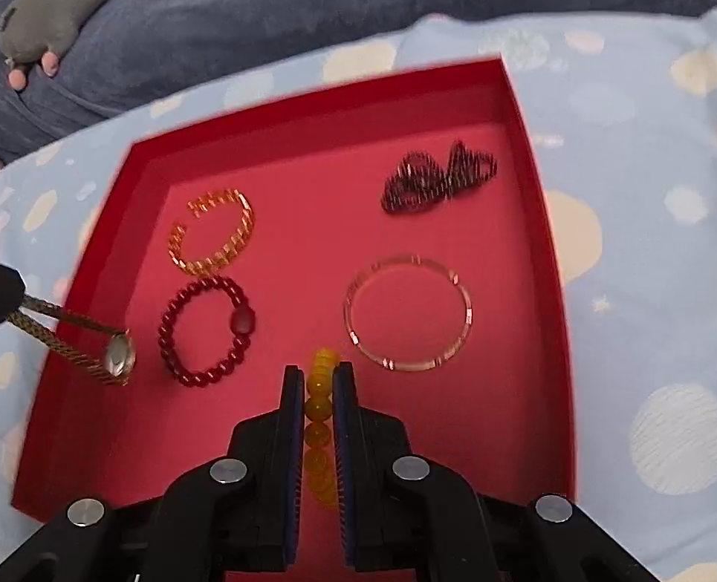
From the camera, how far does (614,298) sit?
0.181m

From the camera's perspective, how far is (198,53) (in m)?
0.721

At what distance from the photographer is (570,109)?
0.237 metres

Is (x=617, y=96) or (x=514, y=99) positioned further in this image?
(x=617, y=96)

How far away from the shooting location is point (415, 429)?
182 mm

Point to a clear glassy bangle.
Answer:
[409,312]

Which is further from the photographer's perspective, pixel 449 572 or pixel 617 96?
pixel 617 96

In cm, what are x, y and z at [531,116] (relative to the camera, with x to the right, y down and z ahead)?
(10.4, -10.1, 24.4)

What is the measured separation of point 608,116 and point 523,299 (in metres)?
0.132

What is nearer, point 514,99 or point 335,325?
point 514,99

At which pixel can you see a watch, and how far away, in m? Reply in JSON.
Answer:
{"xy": [115, 354], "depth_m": 0.192}

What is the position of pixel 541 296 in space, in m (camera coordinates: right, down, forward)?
(0.075, 0.003, 0.179)

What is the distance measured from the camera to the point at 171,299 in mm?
257

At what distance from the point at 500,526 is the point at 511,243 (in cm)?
16.0

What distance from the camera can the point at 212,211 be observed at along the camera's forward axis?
0.282 m

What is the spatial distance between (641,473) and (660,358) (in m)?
0.048

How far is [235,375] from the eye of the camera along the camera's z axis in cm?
22.0

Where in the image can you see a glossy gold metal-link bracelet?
[213, 229]

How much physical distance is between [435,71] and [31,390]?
1.090 feet

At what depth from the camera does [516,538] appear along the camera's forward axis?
0.065 metres
